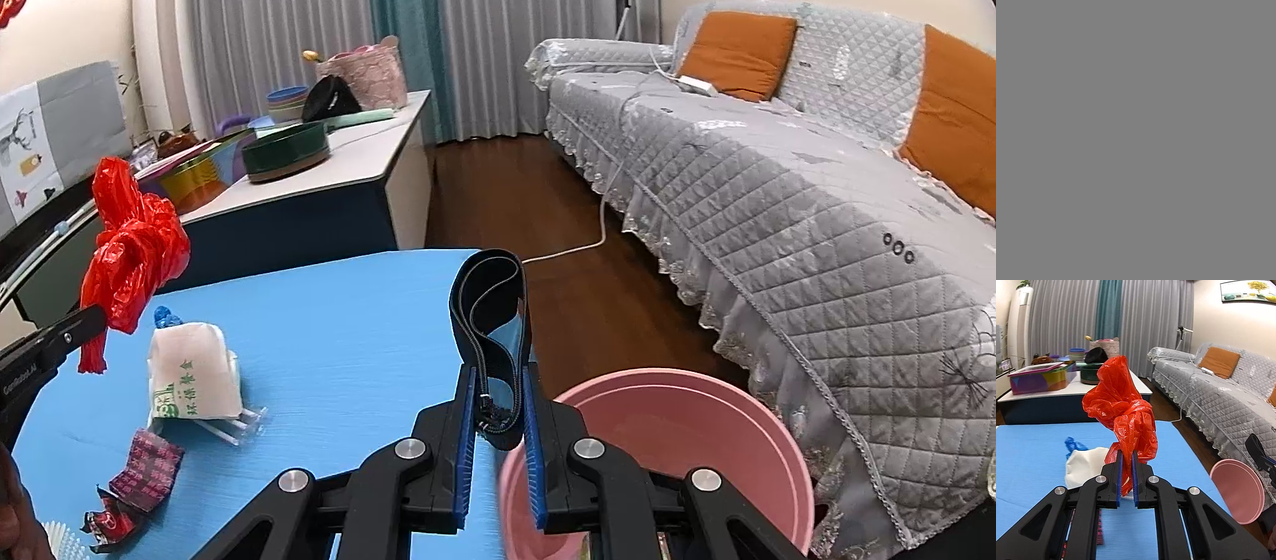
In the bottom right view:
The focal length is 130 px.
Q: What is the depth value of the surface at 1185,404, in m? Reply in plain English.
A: The camera is 1.07 m from the surface at 1185,404.
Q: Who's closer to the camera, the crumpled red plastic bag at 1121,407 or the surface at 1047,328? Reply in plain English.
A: It looks like the crumpled red plastic bag at 1121,407 is nearer.
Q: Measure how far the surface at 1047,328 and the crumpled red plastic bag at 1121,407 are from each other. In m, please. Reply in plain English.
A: It comes to 2.41 m.
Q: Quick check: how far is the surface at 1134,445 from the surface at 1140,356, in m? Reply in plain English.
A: Somewhere around 2.26 m.
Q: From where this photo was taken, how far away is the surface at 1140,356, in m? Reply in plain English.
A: I'd say 2.09 m.
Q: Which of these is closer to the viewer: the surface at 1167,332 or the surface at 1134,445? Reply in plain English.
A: The surface at 1134,445.
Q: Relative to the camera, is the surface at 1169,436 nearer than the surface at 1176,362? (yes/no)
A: yes
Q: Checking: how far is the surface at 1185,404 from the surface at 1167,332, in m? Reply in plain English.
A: It comes to 1.68 m.
